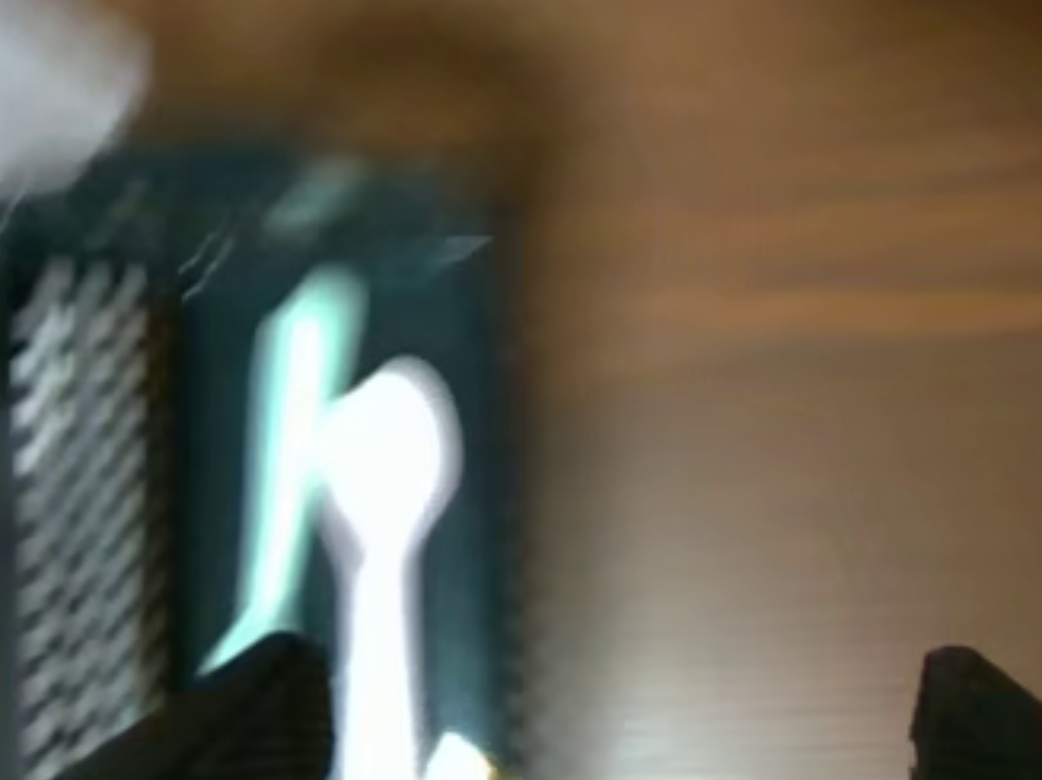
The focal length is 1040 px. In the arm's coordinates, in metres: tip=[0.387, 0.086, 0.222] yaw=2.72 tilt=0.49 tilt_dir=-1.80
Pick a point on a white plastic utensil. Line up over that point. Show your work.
White plastic utensil: pixel (387, 431)
Going straight down, the gripper lands at: (696, 494)
Offset right in the picture ≈ -0.099 m
Offset up in the picture ≈ 0.019 m
Picture right, in the arm's axes = (cos(yaw), sin(yaw)) = (cos(2.72), sin(2.72)) = (-0.912, 0.409)
Picture up, in the arm's axes = (-sin(yaw), cos(yaw)) = (-0.409, -0.912)
Move = offset right × picture right + offset up × picture up = -0.099 × (-0.912, 0.409) + 0.019 × (-0.409, -0.912) = (0.083, -0.058) m
Goal = tip + move = (0.387, 0.086) + (0.083, -0.058) = (0.470, 0.028) m
Length of the move = √(0.083² + (-0.058)²) = 0.101 m
Lined up before moving (within 0.02 m)? 0.101 ≥ 0.02, so no
